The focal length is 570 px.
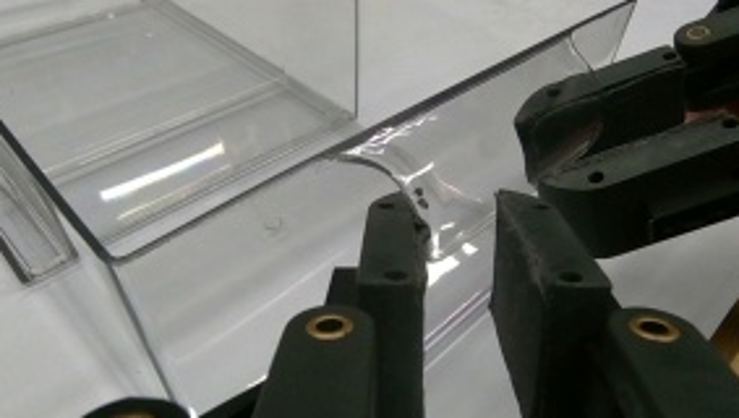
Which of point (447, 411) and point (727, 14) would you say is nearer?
point (727, 14)

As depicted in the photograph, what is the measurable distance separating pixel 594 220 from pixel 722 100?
0.202 feet

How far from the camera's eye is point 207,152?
0.874 ft

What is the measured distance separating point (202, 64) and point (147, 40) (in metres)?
0.047

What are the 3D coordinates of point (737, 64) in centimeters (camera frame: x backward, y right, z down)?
(-13.6, 9.2, -3.6)

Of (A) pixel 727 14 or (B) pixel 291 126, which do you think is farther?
(B) pixel 291 126

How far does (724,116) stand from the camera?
0.109m

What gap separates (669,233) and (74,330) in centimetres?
18.4

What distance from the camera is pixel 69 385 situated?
0.180 meters

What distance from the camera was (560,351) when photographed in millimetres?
69

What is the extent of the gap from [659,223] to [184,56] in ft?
0.954

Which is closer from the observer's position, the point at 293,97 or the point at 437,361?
the point at 437,361

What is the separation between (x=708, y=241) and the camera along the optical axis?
22.6cm

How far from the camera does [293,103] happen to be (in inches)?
11.76

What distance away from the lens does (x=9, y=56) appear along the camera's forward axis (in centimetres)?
32.7

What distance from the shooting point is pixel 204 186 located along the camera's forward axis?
24.9 centimetres

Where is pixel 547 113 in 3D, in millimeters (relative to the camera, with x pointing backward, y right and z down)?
(-124, 39, -21)

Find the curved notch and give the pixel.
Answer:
[398,163]
